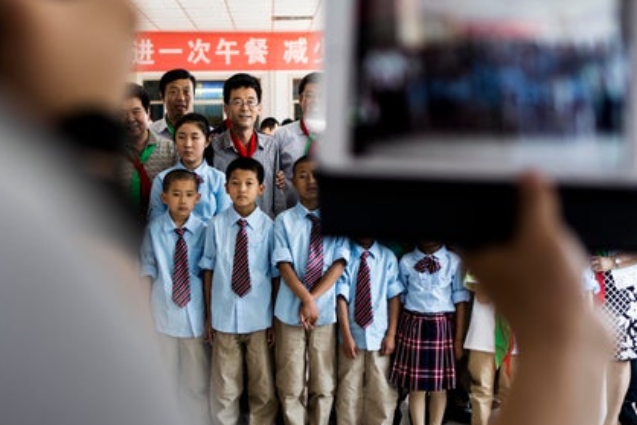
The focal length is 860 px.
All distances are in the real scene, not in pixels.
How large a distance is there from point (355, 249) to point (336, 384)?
23.6 inches

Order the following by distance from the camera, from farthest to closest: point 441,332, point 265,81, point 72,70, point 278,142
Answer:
1. point 265,81
2. point 278,142
3. point 441,332
4. point 72,70

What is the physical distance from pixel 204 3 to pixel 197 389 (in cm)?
763

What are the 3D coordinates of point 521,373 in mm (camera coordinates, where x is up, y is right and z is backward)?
(-84, 105, -457)

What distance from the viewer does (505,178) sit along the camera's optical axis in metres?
0.49

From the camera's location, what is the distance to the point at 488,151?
50 centimetres

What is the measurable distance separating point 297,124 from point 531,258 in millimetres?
4303

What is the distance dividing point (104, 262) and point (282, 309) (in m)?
3.30

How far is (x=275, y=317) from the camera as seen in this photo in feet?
11.8

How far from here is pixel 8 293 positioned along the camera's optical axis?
0.24 m

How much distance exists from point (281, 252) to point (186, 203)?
18.3 inches

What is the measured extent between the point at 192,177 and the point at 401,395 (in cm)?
131

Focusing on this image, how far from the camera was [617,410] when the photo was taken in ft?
12.3

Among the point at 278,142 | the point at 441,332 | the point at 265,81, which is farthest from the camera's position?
the point at 265,81

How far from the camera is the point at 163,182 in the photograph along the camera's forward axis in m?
3.74

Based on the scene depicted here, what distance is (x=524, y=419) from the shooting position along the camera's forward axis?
0.44m

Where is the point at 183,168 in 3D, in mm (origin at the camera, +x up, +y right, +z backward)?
(201, -615, -3905)

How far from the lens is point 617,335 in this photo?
370cm

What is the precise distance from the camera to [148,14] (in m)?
11.1

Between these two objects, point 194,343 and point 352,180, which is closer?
point 352,180

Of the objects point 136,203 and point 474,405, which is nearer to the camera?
point 136,203

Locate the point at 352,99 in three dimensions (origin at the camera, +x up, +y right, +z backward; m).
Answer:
(0.07, 0.02, -0.52)

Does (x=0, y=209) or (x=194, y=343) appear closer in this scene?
(x=0, y=209)
